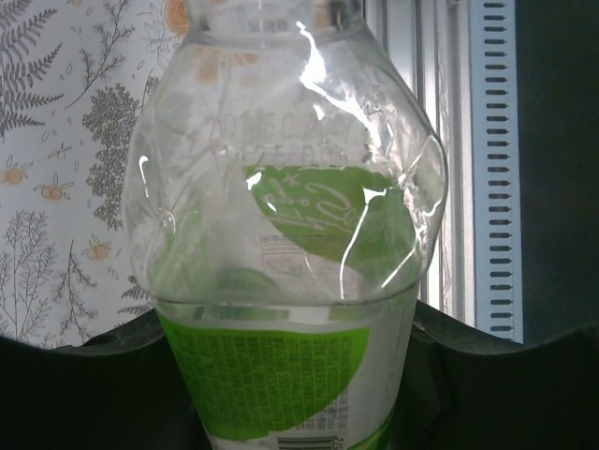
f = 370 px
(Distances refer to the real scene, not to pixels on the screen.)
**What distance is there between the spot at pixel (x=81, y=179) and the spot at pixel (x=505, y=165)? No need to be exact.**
Around 36 centimetres.

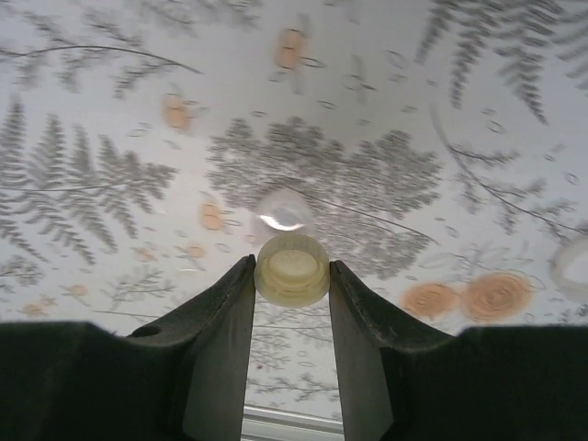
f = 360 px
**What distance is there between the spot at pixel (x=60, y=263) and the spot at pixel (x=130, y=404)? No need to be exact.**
Around 22 centimetres.

